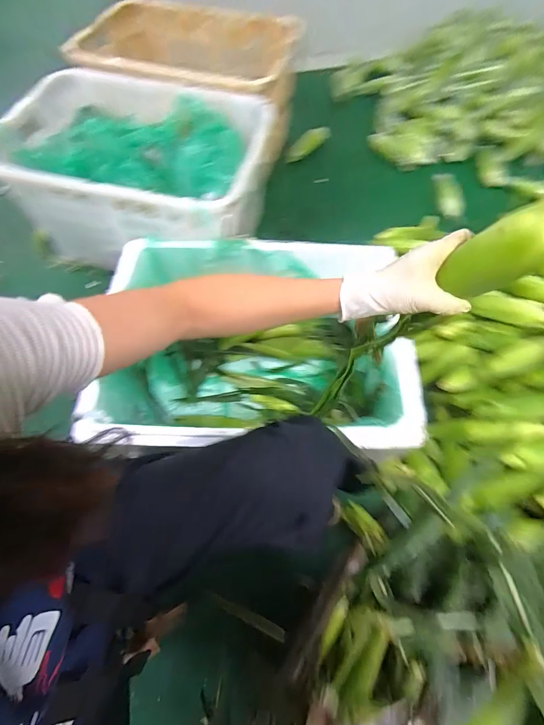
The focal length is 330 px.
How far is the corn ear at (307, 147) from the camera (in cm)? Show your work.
Edges: (285, 160), (328, 128)
Actual size ≈ 22.2 cm
Apparent size = √((328 - 285)² + (160 - 128)²) = 54 px
Depth = focal length × actual size / apparent size = 330 × 22.2 / 54 = 135.7 cm
